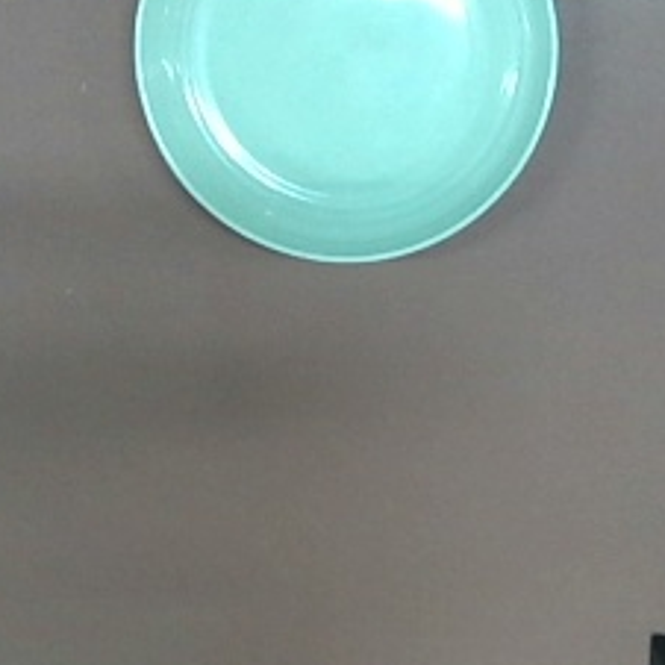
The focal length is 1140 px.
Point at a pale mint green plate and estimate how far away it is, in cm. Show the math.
Position in the image: (345, 30)
Edge pixels: (136, 48), (557, 48)
Span in pixels = 557 - 136 = 421 px
Actual span ~ 19.8 cm
Distance from the camera = focal length * actual span / span in pixels = 1140 * 19.8 / 421 = 53.6 cm
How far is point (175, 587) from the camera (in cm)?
61.0
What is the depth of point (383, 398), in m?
0.587
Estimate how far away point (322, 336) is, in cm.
58.2
